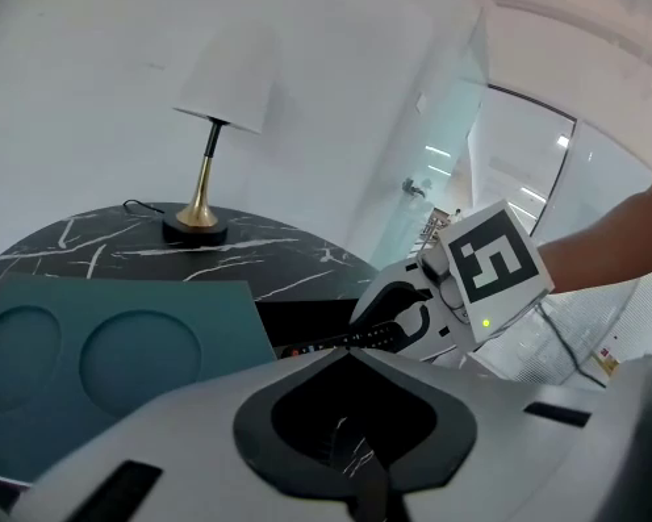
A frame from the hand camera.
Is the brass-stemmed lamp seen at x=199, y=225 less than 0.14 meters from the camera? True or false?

False.

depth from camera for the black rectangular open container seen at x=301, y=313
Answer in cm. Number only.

24.0

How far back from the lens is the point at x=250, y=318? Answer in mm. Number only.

161

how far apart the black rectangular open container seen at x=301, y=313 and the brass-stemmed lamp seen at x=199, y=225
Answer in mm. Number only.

264

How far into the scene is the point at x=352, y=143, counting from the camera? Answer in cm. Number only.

68.4

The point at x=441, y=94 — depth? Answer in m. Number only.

0.805

